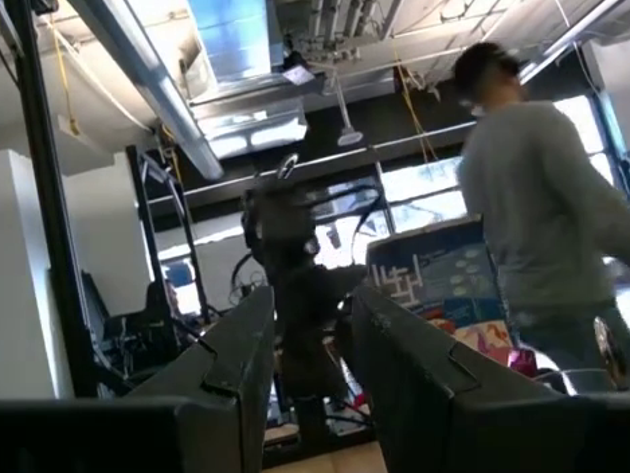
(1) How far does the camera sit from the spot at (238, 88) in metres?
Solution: 3.11
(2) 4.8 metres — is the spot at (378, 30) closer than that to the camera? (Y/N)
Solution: Y
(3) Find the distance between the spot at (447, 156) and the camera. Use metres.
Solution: 4.26
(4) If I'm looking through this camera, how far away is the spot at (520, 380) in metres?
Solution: 0.06
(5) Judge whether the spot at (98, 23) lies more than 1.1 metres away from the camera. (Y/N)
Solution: Y
